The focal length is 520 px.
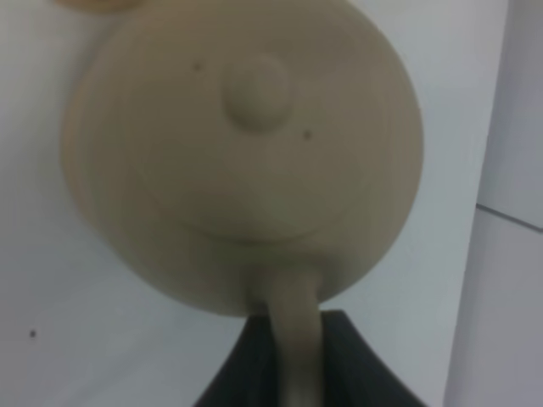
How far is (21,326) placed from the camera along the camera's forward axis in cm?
24.9

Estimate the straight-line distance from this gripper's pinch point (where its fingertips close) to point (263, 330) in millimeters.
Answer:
16

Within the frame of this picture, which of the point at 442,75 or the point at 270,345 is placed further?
the point at 442,75

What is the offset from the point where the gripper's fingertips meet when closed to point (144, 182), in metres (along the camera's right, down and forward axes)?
(-0.059, -0.039, 0.106)

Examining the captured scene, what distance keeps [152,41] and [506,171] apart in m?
0.34

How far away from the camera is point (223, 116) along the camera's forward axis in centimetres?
23.0

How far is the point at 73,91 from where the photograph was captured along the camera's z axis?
0.750ft

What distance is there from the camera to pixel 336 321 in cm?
11.1

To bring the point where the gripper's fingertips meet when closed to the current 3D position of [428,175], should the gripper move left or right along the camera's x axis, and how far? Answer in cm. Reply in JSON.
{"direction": "right", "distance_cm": 11.7}

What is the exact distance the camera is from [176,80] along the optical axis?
8.87 inches

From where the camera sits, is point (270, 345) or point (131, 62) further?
point (131, 62)

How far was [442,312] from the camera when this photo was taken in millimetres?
488

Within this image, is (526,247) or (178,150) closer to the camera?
(178,150)

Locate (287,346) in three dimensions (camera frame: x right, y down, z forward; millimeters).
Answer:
(3, 28, 102)

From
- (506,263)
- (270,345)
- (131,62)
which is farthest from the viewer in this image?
(506,263)

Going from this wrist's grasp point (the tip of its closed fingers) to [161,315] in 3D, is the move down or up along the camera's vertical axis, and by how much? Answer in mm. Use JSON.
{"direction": "down", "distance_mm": 32}

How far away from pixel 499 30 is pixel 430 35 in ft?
0.29

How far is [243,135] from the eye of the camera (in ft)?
0.76

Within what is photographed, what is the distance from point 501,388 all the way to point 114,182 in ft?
1.43

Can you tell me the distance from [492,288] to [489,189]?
3.70 inches

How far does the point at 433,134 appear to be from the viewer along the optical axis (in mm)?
391

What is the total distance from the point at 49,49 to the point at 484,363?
472 millimetres

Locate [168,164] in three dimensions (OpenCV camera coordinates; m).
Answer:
(-0.046, -0.017, 0.226)

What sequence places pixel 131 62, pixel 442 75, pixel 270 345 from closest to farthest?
pixel 270 345
pixel 131 62
pixel 442 75

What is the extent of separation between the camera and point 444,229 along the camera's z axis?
44.3cm

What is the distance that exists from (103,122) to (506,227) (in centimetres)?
37.0

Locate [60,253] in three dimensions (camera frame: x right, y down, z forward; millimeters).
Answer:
(-102, 24, 249)
